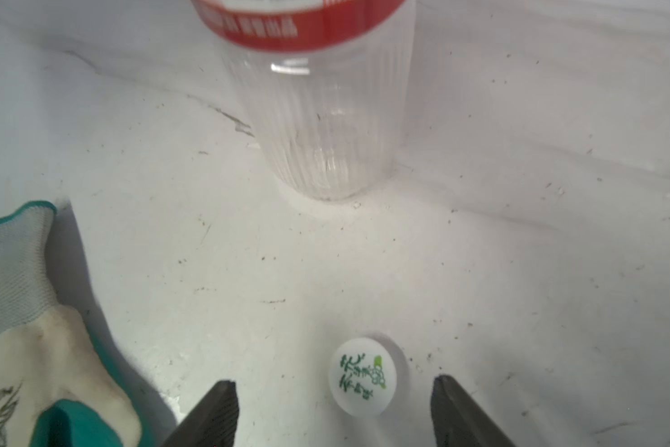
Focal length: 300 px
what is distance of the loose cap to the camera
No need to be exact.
13 cm

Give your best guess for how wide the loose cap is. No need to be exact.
3 cm

